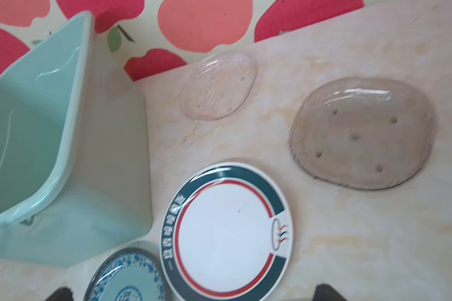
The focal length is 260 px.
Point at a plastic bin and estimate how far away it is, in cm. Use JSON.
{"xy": [55, 110], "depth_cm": 58.8}
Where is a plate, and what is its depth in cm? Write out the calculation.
Location: (226, 244)
Edges: (164, 219), (289, 258)
Size in the image = √((289 - 164)² + (258 - 219)²) = 131 px
Physical size ≈ 17.8 cm
Depth = focal length · physical size / size in the image = 260 · 17.8 / 131 = 35.3 cm
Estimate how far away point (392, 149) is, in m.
0.30
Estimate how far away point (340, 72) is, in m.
0.39
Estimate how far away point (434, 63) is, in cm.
32.8
